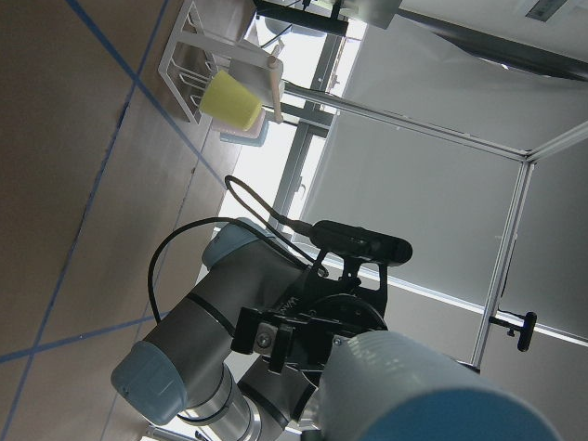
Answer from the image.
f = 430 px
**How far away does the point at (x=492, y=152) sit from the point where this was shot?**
1419 millimeters

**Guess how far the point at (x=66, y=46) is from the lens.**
457 millimeters

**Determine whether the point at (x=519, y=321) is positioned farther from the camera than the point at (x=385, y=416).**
yes

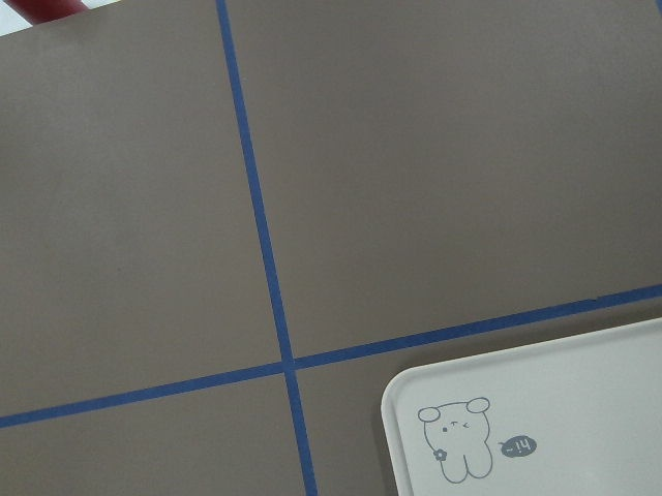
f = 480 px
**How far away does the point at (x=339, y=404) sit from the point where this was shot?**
416 millimeters

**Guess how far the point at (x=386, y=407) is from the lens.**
406 millimeters

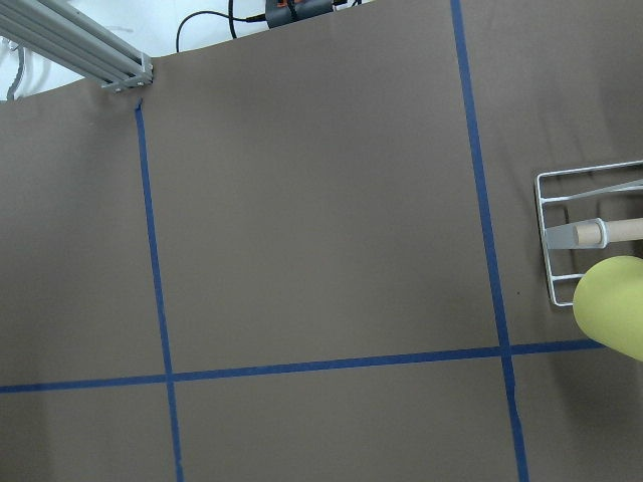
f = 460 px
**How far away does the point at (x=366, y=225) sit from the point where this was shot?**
518 millimeters

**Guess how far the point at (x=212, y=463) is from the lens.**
555 millimeters

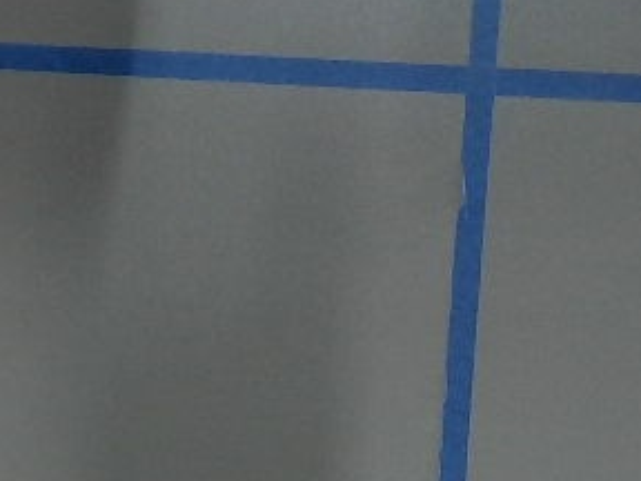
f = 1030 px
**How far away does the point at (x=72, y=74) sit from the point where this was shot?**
388 millimeters

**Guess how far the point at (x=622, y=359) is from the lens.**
349 millimeters

